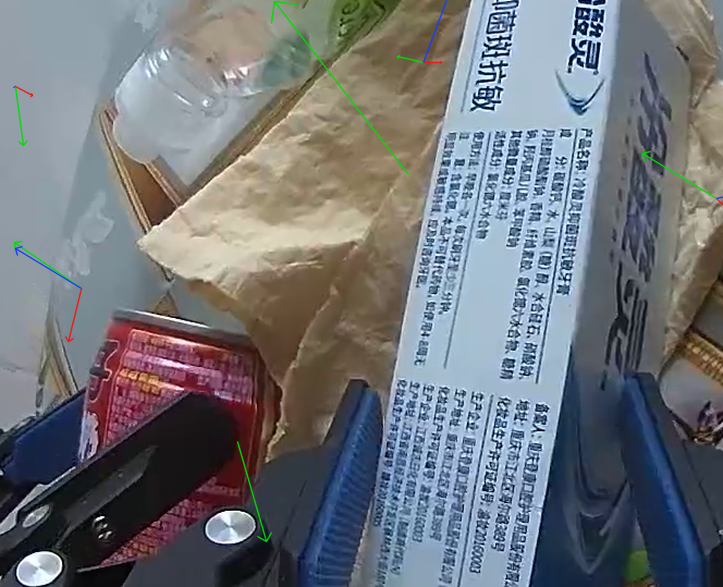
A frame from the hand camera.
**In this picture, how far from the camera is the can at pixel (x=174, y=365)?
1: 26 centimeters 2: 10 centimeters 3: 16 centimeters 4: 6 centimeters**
3: 16 centimeters

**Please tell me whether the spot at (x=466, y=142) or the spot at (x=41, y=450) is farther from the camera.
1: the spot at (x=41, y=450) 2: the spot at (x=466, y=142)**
1: the spot at (x=41, y=450)

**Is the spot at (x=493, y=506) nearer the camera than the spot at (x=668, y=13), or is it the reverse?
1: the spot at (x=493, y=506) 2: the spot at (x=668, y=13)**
1: the spot at (x=493, y=506)

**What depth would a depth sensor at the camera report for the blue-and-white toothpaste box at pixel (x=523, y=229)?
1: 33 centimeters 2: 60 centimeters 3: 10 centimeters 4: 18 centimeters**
3: 10 centimeters

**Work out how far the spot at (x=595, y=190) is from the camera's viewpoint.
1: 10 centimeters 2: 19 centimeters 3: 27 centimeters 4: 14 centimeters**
1: 10 centimeters

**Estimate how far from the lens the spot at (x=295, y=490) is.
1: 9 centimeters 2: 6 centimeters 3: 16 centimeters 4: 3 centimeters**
1: 9 centimeters

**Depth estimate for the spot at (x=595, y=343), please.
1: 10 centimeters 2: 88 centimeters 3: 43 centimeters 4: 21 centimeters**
1: 10 centimeters

